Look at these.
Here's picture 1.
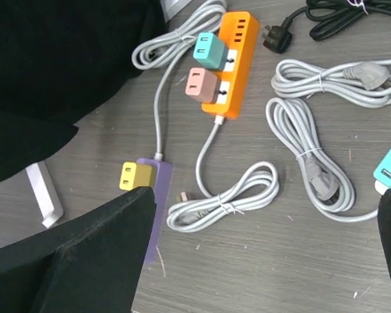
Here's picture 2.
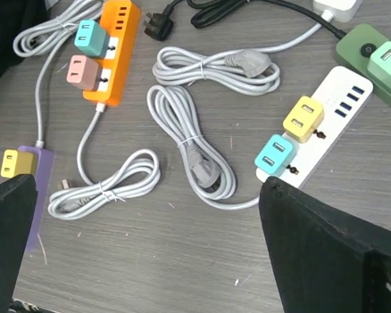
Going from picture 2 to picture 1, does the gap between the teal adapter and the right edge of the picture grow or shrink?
shrink
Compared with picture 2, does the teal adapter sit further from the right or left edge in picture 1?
left
